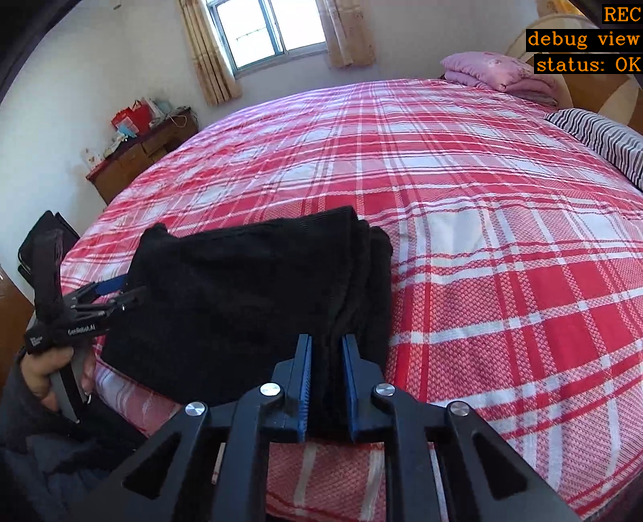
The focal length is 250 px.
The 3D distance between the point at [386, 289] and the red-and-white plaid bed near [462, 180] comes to 177 mm.
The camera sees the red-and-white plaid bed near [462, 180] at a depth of 220 mm.
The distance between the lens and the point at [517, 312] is 107 mm.
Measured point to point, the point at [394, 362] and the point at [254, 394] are 76 mm apart.
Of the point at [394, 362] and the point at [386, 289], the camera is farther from the point at [386, 289].
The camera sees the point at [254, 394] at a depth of 73 mm.
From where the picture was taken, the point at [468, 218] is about 166 mm away.
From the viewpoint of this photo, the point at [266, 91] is 1799 mm away.
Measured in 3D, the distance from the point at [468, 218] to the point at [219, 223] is 275 mm.
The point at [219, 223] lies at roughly 288 mm from the camera.
